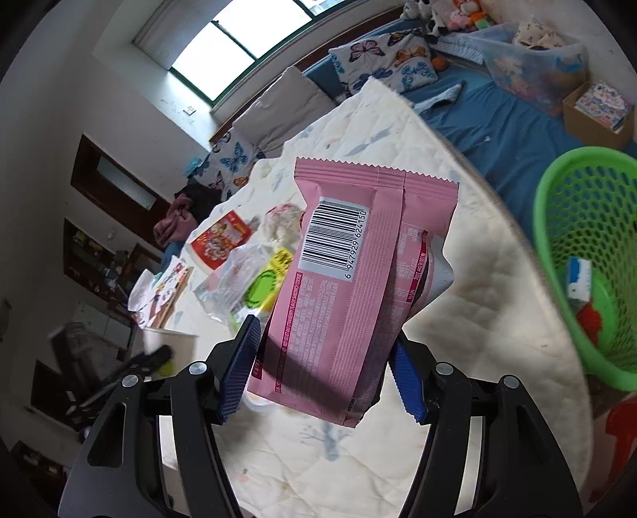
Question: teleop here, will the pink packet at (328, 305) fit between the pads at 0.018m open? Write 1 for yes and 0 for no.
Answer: 0

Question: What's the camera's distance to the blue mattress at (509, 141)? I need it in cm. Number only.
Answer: 50.9

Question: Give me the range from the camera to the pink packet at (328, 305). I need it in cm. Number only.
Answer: 9.9

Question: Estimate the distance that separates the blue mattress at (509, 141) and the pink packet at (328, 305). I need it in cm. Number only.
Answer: 78.6

